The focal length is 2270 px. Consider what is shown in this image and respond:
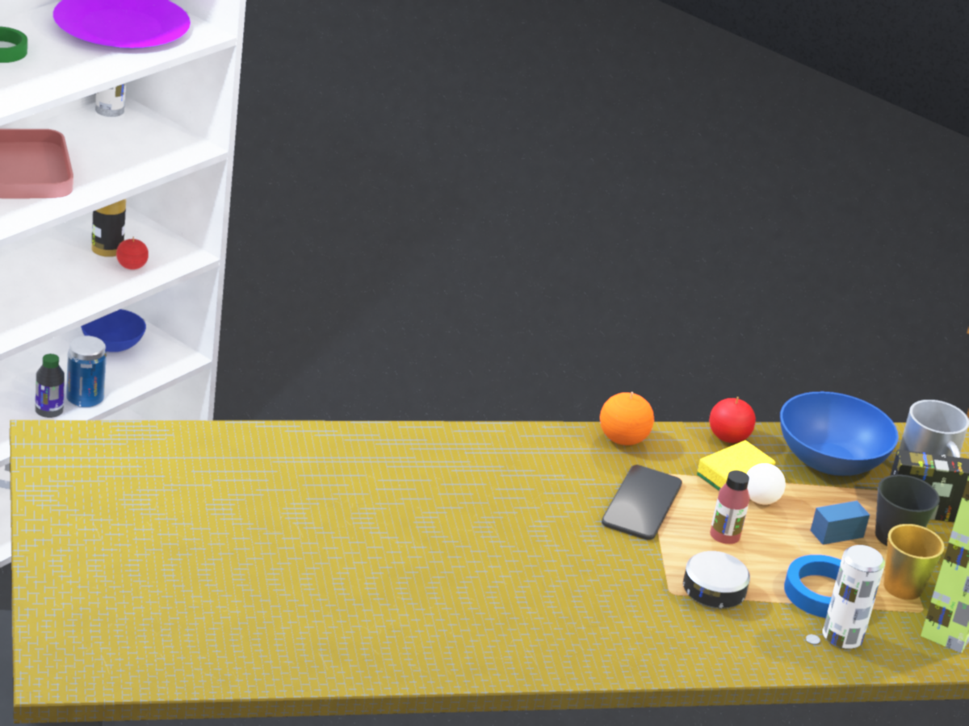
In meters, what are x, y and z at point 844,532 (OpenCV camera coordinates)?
(0.493, 0.233, 3.105)

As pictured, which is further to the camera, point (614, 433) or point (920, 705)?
point (920, 705)

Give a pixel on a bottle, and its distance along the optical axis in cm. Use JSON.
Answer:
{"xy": [731, 508], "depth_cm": 304.2}

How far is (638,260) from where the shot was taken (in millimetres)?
5458

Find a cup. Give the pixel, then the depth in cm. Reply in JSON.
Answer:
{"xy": [903, 503], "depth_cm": 314.7}

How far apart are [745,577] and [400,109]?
3214 millimetres

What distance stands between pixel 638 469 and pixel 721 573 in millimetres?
272

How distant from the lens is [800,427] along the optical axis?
3.308 metres

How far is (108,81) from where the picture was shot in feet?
12.547

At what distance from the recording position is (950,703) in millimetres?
4199

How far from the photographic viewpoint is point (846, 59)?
6.455 metres

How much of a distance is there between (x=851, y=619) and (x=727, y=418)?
17.93 inches

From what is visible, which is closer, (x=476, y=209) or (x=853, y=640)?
(x=853, y=640)

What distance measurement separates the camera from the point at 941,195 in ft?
19.557

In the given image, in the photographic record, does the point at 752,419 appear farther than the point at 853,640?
Yes

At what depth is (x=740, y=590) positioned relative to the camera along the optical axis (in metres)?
2.943

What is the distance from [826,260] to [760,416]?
77.3 cm

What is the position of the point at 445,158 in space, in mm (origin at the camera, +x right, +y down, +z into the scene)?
(-100, -522, 5773)

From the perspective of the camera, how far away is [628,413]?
10.501 ft
